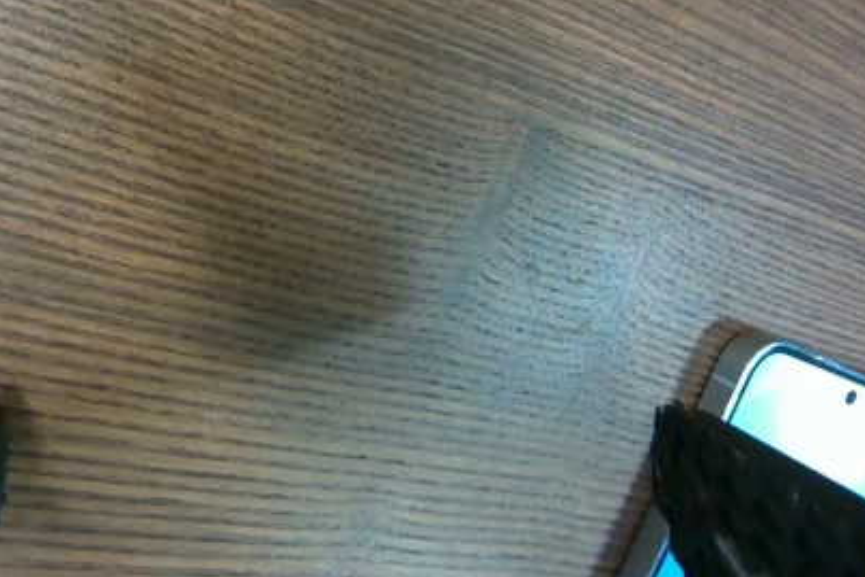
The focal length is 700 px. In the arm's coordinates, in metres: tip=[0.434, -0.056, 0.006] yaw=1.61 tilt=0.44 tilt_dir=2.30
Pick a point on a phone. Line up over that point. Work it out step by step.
Phone: pixel (829, 416)
Where the gripper would land: (292, 377)
Error right in the picture ≈ 0.124 m
Error up in the picture ≈ -0.026 m
Picture right, in the arm's axes = (cos(yaw), sin(yaw)) = (cos(1.61), sin(1.61)) = (-0.039, 0.999)
Picture up, in the arm's axes = (-sin(yaw), cos(yaw)) = (-0.999, -0.039)
Move = error right · picture right + error up · picture up = 0.124 · (-0.039, 0.999) + (-0.026) · (-0.999, -0.039) = (0.021, 0.125) m
New position = tip + move = (0.434, -0.056) + (0.021, 0.125) = (0.455, 0.069) m
Distance to move = √(0.021² + 0.125²) = 0.127 m
Lined up to begin with (within 0.02 m)? 0.127 ≥ 0.02, so no
